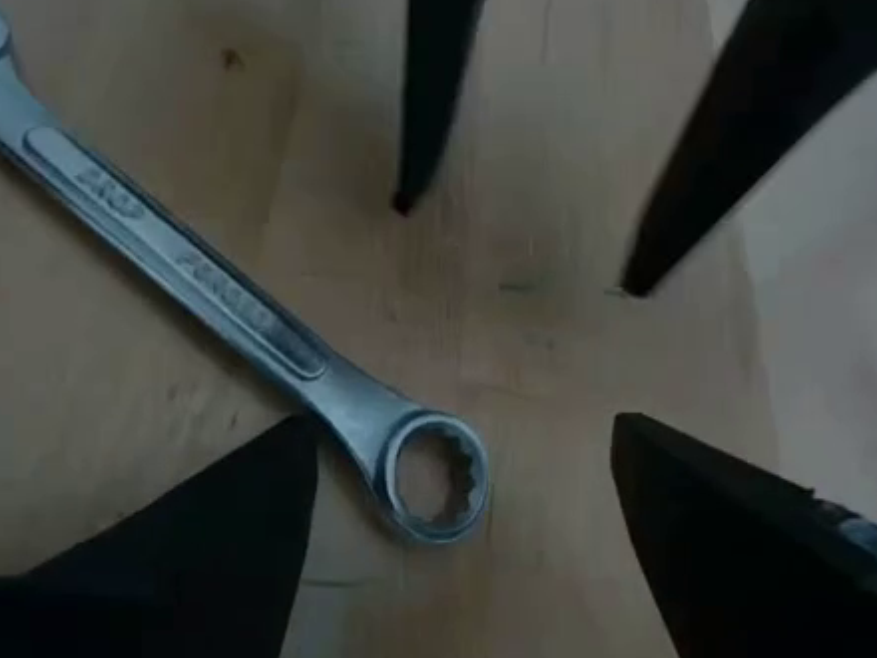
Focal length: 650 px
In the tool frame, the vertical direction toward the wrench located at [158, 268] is up.
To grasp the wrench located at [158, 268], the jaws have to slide left.
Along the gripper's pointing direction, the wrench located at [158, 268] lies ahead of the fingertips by 0.7 cm.
